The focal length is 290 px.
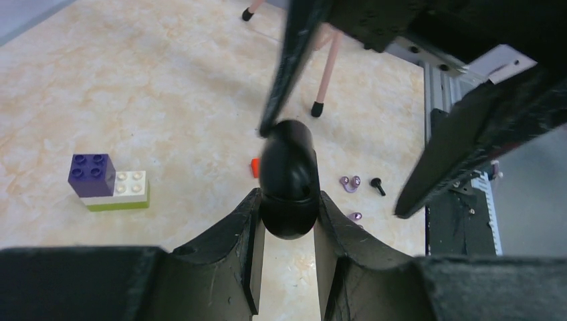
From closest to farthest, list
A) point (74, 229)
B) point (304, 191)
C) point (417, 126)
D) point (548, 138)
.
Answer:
point (304, 191) → point (74, 229) → point (417, 126) → point (548, 138)

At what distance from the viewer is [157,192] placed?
37.2 cm

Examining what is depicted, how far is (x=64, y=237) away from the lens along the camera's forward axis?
0.318 m

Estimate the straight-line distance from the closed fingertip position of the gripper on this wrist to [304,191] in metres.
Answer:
0.039

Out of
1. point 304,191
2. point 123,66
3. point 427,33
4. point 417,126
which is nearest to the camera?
point 304,191

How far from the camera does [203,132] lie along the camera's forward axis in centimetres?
44.1

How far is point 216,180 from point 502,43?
0.349m

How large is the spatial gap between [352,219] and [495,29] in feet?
1.076

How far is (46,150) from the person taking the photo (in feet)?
1.199

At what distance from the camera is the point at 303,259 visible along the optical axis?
374 mm

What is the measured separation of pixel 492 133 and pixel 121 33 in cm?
58.7

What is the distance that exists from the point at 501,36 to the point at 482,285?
126 mm

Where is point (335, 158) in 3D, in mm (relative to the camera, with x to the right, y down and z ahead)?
(79, -4, 479)

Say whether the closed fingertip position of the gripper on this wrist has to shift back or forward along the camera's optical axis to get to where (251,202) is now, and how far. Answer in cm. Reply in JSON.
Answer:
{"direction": "back", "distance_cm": 2.9}

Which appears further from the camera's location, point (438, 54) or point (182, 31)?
point (182, 31)

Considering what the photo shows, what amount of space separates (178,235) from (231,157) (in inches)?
5.27

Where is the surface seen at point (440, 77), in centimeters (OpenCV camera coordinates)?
(36.9, -20.2, 69.6)

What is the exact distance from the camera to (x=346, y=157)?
48.6 centimetres

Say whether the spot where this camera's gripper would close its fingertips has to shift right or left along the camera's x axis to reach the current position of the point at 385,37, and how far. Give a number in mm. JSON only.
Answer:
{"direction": "right", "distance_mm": 52}

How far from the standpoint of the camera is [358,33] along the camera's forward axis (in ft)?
0.532

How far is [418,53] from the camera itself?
0.530 feet

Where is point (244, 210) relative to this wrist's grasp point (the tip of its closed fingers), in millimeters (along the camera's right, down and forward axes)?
(-17, 0, -39)

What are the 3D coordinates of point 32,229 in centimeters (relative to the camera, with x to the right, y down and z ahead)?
(-28.2, 7.6, 31.5)

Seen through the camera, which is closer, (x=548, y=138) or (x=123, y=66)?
(x=123, y=66)

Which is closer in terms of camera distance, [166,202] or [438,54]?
[438,54]

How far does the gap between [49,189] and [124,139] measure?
0.344ft

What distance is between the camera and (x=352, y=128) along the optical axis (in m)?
0.528
